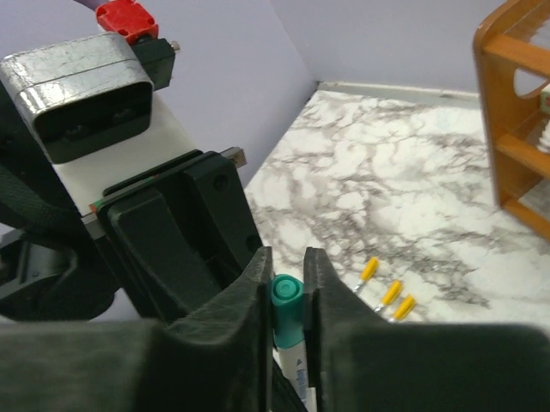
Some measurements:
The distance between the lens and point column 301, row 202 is 73.5 cm.
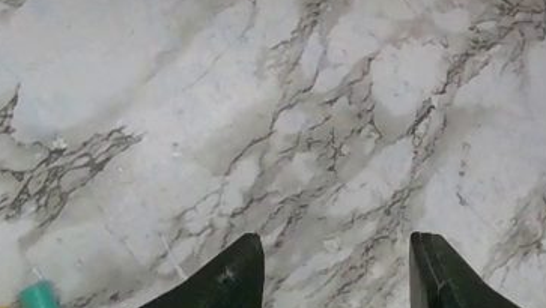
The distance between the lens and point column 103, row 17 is 33.8 cm.
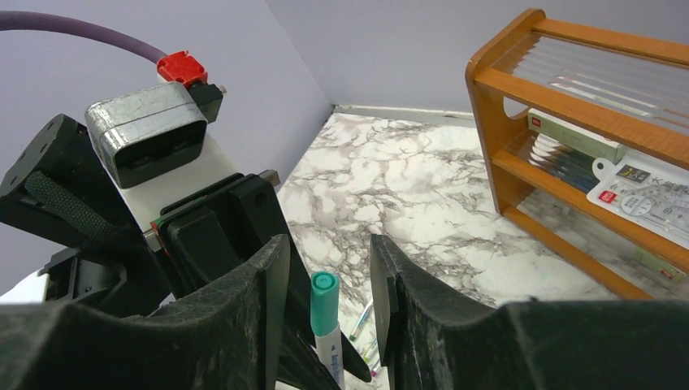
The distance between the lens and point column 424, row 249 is 60.8 cm.
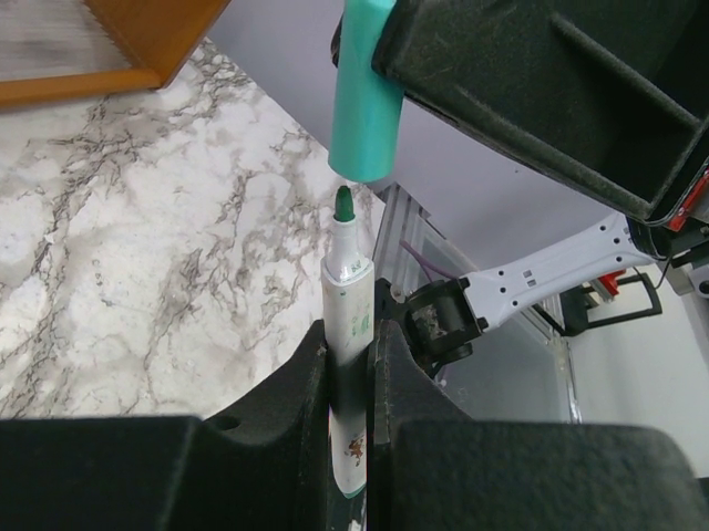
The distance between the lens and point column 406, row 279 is 71.2 cm.
